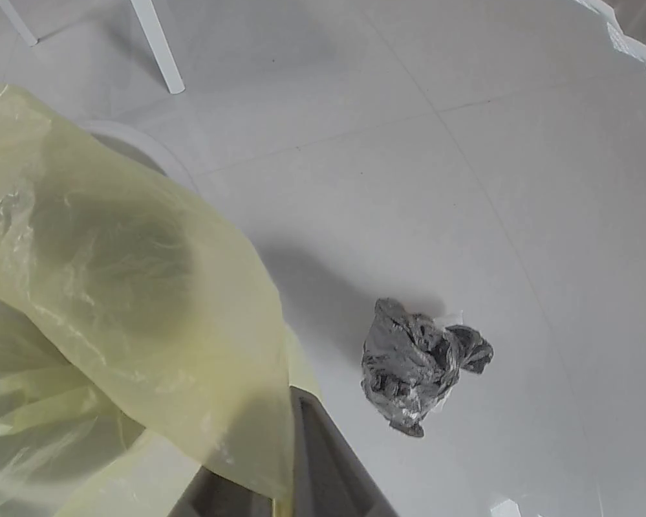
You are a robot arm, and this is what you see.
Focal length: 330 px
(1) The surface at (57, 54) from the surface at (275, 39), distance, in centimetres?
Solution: About 49.3 cm apart.
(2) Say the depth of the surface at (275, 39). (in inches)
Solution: 20.5 in or so.
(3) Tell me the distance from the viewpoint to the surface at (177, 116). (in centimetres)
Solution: That's 46.1 cm.
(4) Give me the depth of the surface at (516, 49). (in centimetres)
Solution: Close to 55.2 cm.
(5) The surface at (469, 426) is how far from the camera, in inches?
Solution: 14.2 in, roughly.
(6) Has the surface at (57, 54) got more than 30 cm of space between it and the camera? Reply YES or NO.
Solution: YES
